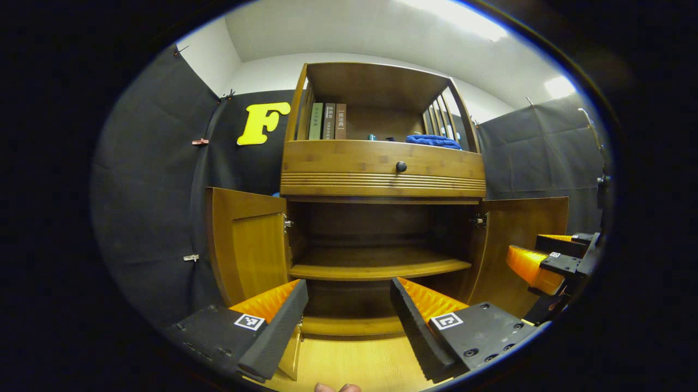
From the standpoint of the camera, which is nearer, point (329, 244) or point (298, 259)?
point (298, 259)

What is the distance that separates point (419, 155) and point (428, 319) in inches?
16.33

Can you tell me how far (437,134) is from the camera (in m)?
0.689

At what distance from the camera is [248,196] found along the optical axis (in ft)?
0.634

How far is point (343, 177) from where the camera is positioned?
40.4 cm

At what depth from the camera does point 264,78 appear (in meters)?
0.920

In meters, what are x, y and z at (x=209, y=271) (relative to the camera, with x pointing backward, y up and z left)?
(-0.716, -0.501, 0.848)

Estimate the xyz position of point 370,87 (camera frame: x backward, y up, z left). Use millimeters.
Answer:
(-635, 574, -99)

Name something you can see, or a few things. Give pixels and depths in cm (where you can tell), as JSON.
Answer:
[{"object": "light wooden floor", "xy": [349, 362]}, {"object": "blue cloth", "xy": [433, 140], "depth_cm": 47.9}, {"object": "wooden shoe cabinet", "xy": [381, 168], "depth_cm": 40.5}, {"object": "inner shelf", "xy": [376, 267], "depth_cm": 47.8}]

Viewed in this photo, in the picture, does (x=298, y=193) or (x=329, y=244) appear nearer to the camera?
(x=298, y=193)

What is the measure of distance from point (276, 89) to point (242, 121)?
1.218 feet

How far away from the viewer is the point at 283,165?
40.6cm

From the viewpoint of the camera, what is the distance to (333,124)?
652 mm

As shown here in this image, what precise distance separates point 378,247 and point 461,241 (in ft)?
1.135

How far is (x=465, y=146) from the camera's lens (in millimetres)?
954

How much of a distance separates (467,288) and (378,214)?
0.515 meters

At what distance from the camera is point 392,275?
0.407m

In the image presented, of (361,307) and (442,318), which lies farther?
(361,307)
